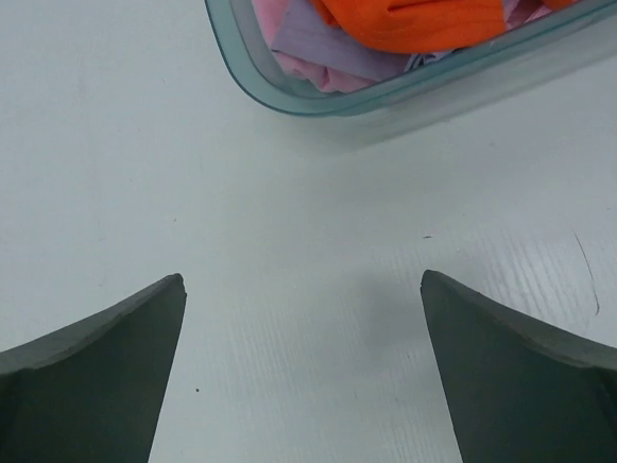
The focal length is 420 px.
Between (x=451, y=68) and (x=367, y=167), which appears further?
(x=367, y=167)

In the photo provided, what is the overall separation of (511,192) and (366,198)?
9.5 cm

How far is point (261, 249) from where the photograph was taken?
0.324 meters

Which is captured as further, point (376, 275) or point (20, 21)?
point (20, 21)

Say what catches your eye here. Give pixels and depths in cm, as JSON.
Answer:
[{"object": "orange shirt", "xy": [411, 5], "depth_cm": 21.6}, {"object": "lilac shirt", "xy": [330, 51], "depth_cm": 27.3}, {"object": "basin", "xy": [243, 58], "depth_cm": 26.7}]

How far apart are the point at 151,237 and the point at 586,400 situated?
0.352 meters

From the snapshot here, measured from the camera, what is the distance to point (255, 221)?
330 millimetres

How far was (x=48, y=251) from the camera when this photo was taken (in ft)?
1.330

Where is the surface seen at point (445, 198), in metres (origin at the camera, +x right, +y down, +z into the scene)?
(0.093, -0.023, 0.282)

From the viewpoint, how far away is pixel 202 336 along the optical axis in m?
0.331

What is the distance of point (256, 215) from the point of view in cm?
33.0

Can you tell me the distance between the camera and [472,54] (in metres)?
0.218

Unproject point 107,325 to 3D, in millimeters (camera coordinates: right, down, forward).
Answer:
(-47, 22, 96)

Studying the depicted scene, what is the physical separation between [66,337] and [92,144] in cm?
37.0

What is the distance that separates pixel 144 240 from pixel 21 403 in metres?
0.318

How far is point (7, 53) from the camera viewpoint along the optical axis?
0.479 metres

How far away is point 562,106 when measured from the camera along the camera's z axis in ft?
0.866
